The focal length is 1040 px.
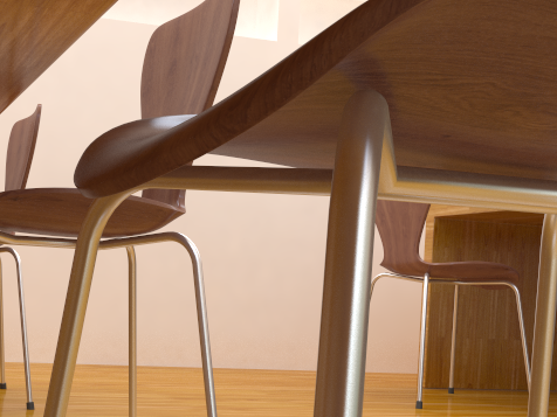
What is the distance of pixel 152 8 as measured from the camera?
3.94 meters

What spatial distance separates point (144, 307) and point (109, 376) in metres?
0.54

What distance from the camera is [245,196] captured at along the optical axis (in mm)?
3810

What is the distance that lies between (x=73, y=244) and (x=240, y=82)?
8.30ft

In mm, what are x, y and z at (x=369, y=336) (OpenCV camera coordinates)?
(344, 492, 3982)

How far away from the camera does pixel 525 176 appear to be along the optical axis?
499mm

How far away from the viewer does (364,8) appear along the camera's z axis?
0.28 metres

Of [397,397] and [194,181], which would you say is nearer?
[194,181]

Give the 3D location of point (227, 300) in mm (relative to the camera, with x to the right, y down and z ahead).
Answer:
(-185, 336, 3762)

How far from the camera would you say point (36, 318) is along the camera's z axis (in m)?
3.48

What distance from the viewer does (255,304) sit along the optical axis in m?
3.80

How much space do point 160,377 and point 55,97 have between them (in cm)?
106

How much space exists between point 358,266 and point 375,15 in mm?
65

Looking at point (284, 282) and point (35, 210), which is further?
point (284, 282)

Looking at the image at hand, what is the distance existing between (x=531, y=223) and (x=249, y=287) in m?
1.00

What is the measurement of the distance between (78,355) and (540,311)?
3022 millimetres

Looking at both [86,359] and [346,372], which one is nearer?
[346,372]

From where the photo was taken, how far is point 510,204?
485mm

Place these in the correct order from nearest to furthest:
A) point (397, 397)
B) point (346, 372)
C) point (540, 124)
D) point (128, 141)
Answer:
1. point (346, 372)
2. point (540, 124)
3. point (128, 141)
4. point (397, 397)

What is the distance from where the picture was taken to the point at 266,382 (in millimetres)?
3261

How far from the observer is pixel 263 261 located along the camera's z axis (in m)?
3.83

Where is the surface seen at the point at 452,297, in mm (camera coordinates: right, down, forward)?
(565, 293, 3456)

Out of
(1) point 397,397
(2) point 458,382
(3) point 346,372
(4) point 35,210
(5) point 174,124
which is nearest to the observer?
(3) point 346,372
